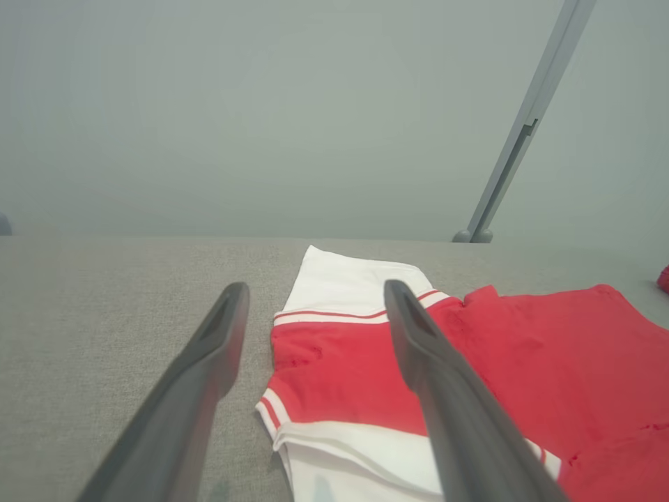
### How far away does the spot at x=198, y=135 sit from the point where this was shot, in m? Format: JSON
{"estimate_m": 0.574}

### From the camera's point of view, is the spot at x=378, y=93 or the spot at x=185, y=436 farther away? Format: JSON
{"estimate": "spot at x=378, y=93"}

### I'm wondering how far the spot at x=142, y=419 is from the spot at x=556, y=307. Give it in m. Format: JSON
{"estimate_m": 0.383}

